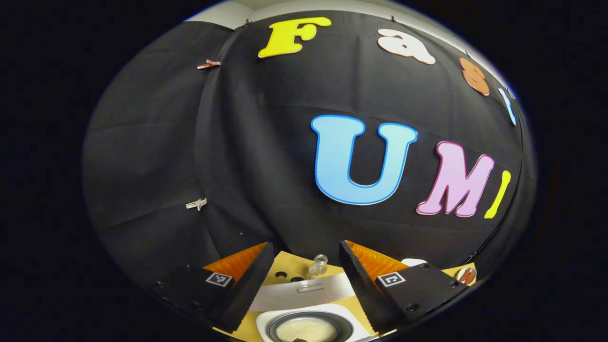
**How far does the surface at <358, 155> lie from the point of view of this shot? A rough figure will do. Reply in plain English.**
Judging by eye, the surface at <358, 155> is 43 cm from the camera.

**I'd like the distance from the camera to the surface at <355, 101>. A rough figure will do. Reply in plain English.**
The distance between the lens and the surface at <355, 101> is 38 cm.

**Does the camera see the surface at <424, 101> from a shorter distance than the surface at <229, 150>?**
Yes.

